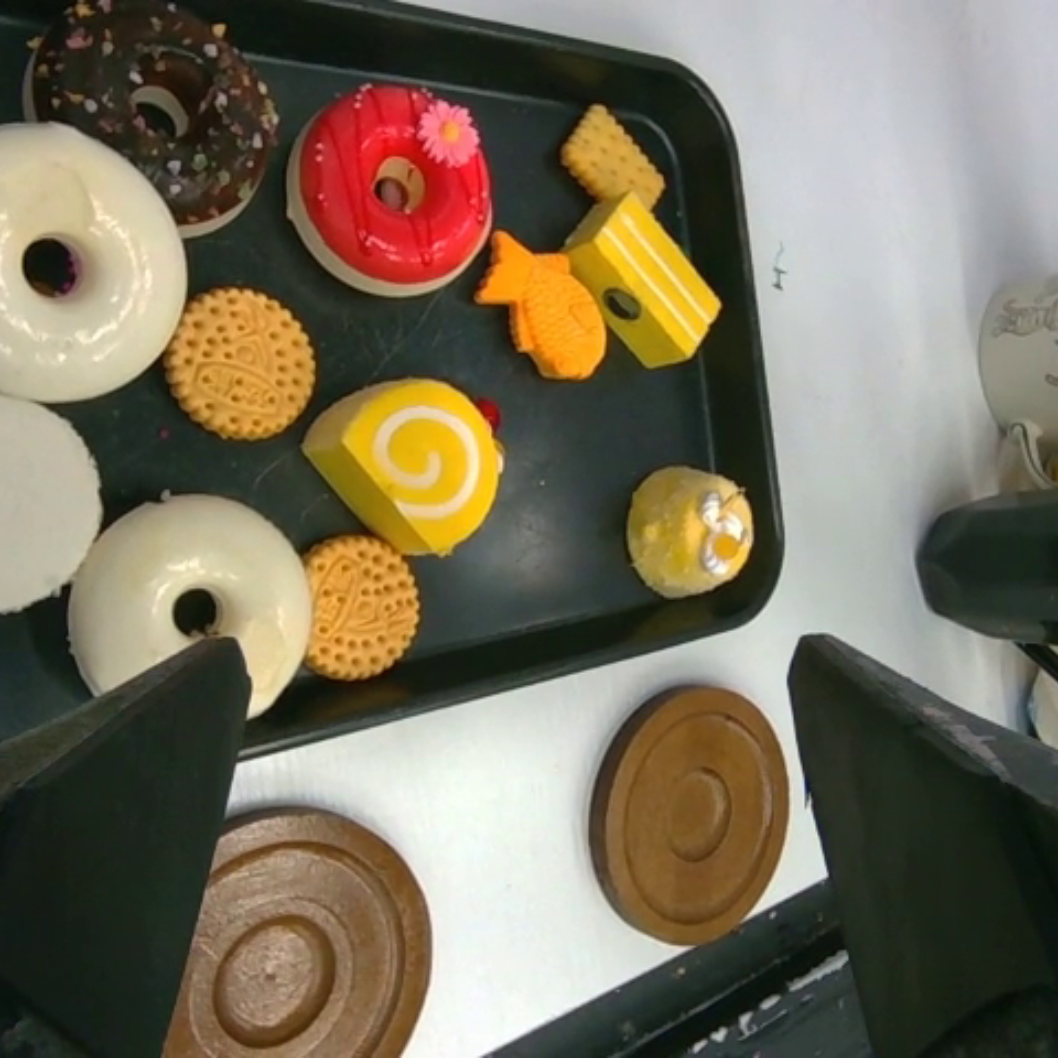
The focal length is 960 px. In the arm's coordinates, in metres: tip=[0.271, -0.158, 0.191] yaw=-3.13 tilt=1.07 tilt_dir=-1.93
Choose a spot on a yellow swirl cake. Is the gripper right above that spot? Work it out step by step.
Yellow swirl cake: at (406, 459)
Going straight down, the gripper lands at: (199, 631)
Error right in the image ≈ 0.055 m
Error up in the image ≈ 0.055 m
Image right, in the arm's axes = (cos(yaw), sin(yaw)) = (cos(-3.13), sin(-3.13)) = (-1.000, -0.012)
Image up, in the arm's axes = (-sin(yaw), cos(yaw)) = (0.012, -1.000)
Move = error right * image right + error up * image up = 0.055 * (-1.000, -0.012) + 0.055 * (0.012, -1.000) = (-0.054, -0.056) m
Goal = tip + move = (0.271, -0.158) + (-0.054, -0.056) = (0.217, -0.214) m
Length of the move = sqrt((-0.054)^2 + (-0.056)^2) = 0.078 m
Lined up (within 0.02 m)? 0.078 >= 0.02, so no
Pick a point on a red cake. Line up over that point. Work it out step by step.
Red cake: at (391, 188)
Going straight down, the gripper lands at: (199, 631)
Error right in the image ≈ 0.058 m
Error up in the image ≈ 0.154 m
Image right, in the arm's axes = (cos(yaw), sin(yaw)) = (cos(-3.13), sin(-3.13)) = (-1.000, -0.012)
Image up, in the arm's axes = (-sin(yaw), cos(yaw)) = (0.012, -1.000)
Move = error right * image right + error up * image up = 0.058 * (-1.000, -0.012) + 0.154 * (0.012, -1.000) = (-0.056, -0.155) m
Goal = tip + move = (0.271, -0.158) + (-0.056, -0.155) = (0.215, -0.313) m
Length of the move = sqrt((-0.056)^2 + (-0.155)^2) = 0.165 m
Lined up already (within 0.02 m)? 0.165 >= 0.02, so no
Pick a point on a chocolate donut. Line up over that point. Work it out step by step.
Chocolate donut: at (153, 84)
Going straight down, the gripper lands at: (199, 631)
Error right in the image ≈ -0.024 m
Error up in the image ≈ 0.162 m
Image right, in the arm's axes = (cos(yaw), sin(yaw)) = (cos(-3.13), sin(-3.13)) = (-1.000, -0.012)
Image up, in the arm's axes = (-sin(yaw), cos(yaw)) = (0.012, -1.000)
Move = error right * image right + error up * image up = -0.024 * (-1.000, -0.012) + 0.162 * (0.012, -1.000) = (0.026, -0.162) m
Goal = tip + move = (0.271, -0.158) + (0.026, -0.162) = (0.297, -0.320) m
Length of the move = sqrt(0.026^2 + (-0.162)^2) = 0.164 m
Lined up already (within 0.02 m)? 0.164 >= 0.02, so no
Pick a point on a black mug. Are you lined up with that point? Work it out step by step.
Black mug: at (1054, 567)
Going straight down, the gripper lands at: (199, 631)
Error right in the image ≈ 0.376 m
Error up in the image ≈ 0.026 m
Image right, in the arm's axes = (cos(yaw), sin(yaw)) = (cos(-3.13), sin(-3.13)) = (-1.000, -0.012)
Image up, in the arm's axes = (-sin(yaw), cos(yaw)) = (0.012, -1.000)
Move = error right * image right + error up * image up = 0.376 * (-1.000, -0.012) + 0.026 * (0.012, -1.000) = (-0.376, -0.031) m
Goal = tip + move = (0.271, -0.158) + (-0.376, -0.031) = (-0.105, -0.189) m
Length of the move = sqrt((-0.376)^2 + (-0.031)^2) = 0.377 m
Lined up (within 0.02 m)? 0.377 >= 0.02, so no
